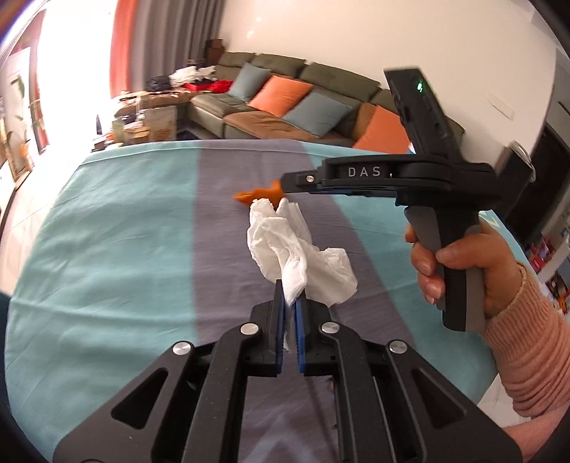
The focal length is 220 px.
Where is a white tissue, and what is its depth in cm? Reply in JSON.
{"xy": [280, 243], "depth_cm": 11.9}
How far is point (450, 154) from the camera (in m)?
0.098
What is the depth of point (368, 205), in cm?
26.3
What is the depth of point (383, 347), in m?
0.065
